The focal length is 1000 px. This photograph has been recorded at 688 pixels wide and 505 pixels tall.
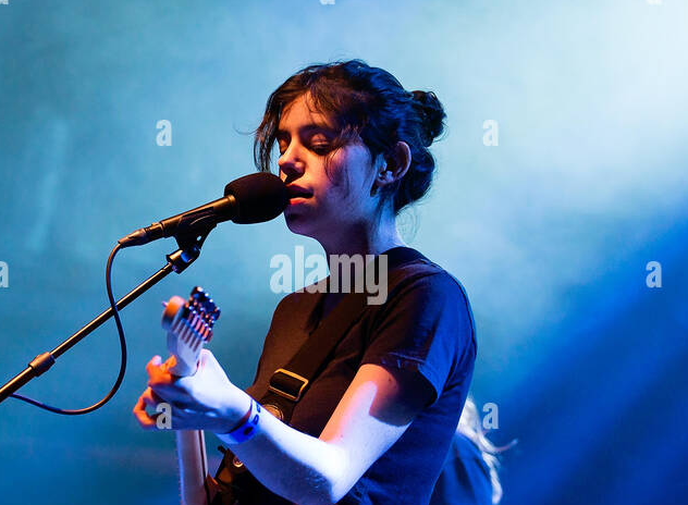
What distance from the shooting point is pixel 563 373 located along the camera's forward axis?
388 centimetres

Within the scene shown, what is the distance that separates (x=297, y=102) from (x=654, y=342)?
97.8 inches

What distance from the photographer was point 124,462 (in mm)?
3651

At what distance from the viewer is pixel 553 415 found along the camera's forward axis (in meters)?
3.87

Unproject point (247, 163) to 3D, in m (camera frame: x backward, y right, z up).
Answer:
(-3.79, -0.36, 0.33)

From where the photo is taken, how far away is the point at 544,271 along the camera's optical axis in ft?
12.8

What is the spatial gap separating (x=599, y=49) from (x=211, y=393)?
10.0 ft

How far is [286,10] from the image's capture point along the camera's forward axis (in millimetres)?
3855

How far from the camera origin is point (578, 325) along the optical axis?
387 cm

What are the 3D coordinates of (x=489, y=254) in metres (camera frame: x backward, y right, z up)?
(-3.90, 0.56, -0.01)

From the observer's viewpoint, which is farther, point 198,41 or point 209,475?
point 198,41

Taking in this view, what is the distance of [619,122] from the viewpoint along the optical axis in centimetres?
392

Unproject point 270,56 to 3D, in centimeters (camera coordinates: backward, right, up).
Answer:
(-382, -28, 74)

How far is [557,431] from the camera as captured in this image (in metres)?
3.86

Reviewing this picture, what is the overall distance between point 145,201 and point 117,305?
214 cm

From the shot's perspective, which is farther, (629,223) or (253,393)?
(629,223)

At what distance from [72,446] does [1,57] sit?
1.47 m

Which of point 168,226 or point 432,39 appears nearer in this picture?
point 168,226

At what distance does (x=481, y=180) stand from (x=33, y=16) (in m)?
1.80

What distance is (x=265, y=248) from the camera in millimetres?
3783

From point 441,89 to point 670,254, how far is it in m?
1.09
